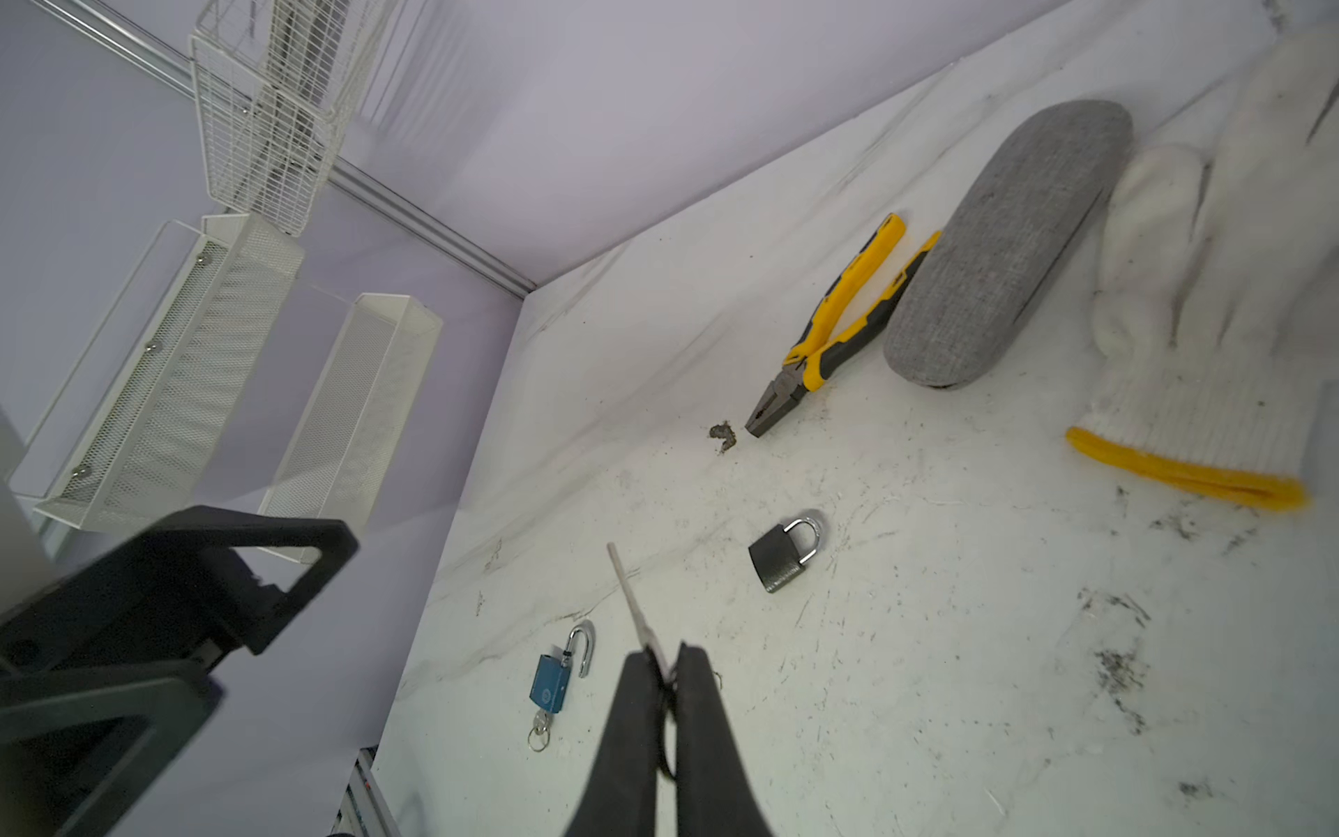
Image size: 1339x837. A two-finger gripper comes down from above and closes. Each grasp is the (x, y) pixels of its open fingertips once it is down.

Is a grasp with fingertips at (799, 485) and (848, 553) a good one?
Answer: No

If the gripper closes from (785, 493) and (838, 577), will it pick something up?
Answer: No

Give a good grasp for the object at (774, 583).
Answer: [[752, 582], [817, 528]]

